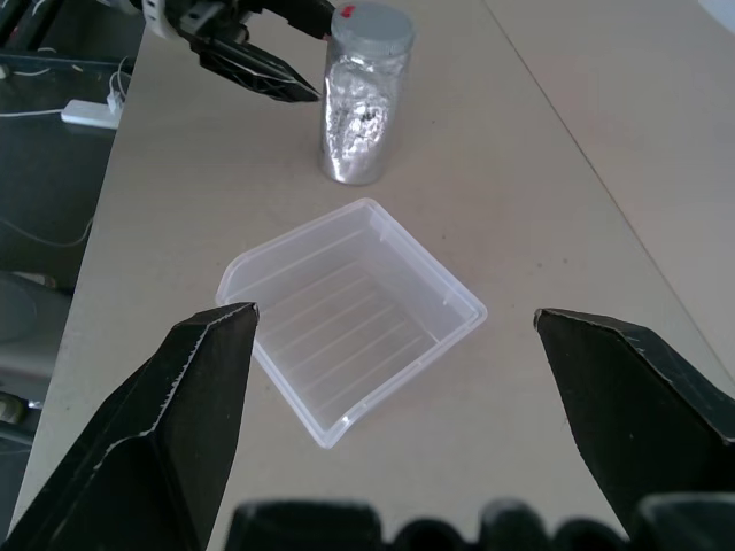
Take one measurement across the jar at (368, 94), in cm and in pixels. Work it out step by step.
Actual size ≈ 4.8 cm
Edges: (324, 86), (397, 100)
Size in pixels = sqrt((397 - 324)^2 + (100 - 86)^2) = 74 px
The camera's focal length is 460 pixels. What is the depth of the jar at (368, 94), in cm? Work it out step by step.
Depth = focal length * actual size / size in pixels = 460 * 4.8 / 74 = 29.8 cm
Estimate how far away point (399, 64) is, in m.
0.280
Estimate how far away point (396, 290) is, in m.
0.297
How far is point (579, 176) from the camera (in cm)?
40.6
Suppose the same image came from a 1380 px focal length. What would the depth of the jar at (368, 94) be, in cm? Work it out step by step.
Depth = focal length * actual size / size in pixels = 1380 * 4.8 / 74 = 89.5 cm
